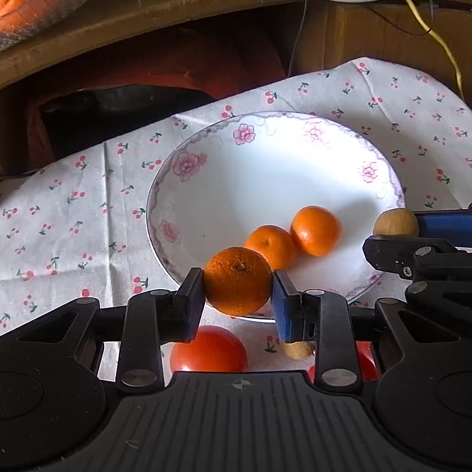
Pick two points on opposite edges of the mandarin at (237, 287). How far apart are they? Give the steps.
Actual span ~ 3.0 cm
Opposite edges: (237, 247), (237, 315)
Apparent span = 315 - 247 = 68 px
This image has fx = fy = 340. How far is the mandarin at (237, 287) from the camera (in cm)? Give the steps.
Distance from the camera = focal length * actual span / apparent span = 340 * 3.0 / 68 = 15.0 cm
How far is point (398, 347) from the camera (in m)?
0.068
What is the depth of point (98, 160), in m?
0.320
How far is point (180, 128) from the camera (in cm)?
33.7
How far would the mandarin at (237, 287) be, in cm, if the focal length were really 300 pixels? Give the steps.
Distance from the camera = focal length * actual span / apparent span = 300 * 3.0 / 68 = 13.2 cm
